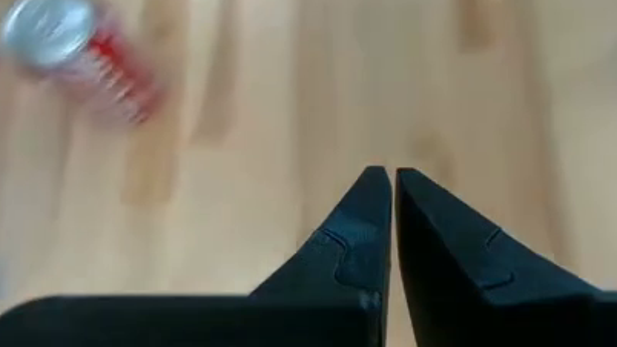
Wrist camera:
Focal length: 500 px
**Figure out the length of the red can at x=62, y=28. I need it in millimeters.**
~121 millimeters

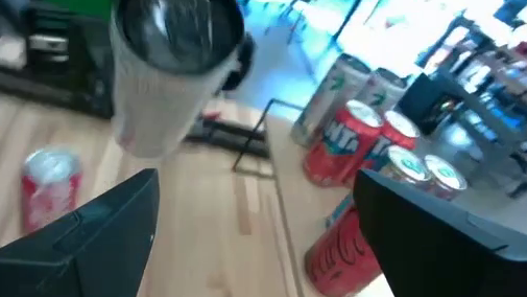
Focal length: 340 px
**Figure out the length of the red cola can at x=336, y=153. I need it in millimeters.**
~133 millimeters

